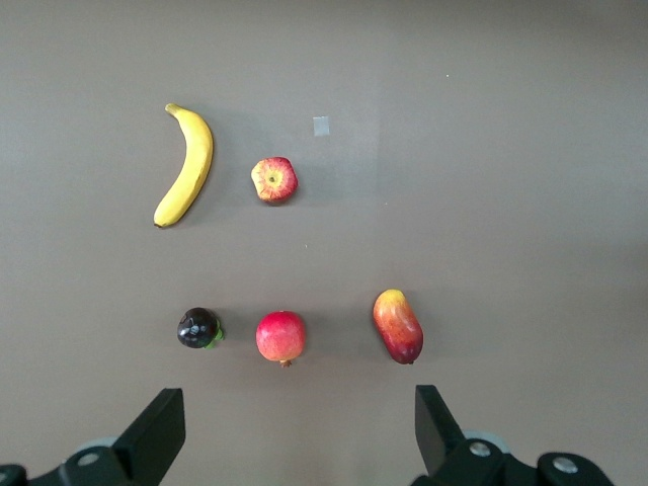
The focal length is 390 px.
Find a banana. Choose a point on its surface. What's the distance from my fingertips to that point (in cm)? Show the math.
Where the fingertips would meet: at (302, 395), depth ≈ 16.4 cm
Banana: at (174, 205), depth ≈ 59.6 cm
Ahead = object depth − fingertip depth = 59.6 − 16.4 = 43.2 cm
Right of the fingertips ≈ -22.2 cm
Down from the fingertips ≈ -12.7 cm
Total distance = √(ahead² + right² + down²) = √(43.2² + (-22.2)² + (-12.7)²) = 50.2 cm
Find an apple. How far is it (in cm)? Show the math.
Pixel: (273, 174)
Opposite edges: (267, 158), (283, 201)
Span in pixels = √((283 − 267)² + (201 − 158)²) = 46 px
Physical span ≈ 6.5 cm
Depth = focal length × physical span ÷ span in pixels = 390 × 6.5 ÷ 46 = 55.1 cm
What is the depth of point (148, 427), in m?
0.12
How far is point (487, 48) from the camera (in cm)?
61.6
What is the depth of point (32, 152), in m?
0.62
